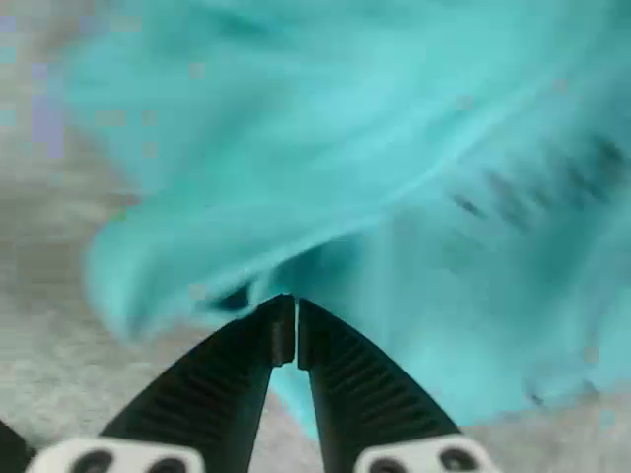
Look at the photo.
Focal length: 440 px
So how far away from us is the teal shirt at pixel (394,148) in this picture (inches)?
4.9 in
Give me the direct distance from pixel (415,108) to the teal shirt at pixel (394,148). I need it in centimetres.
1.2 cm
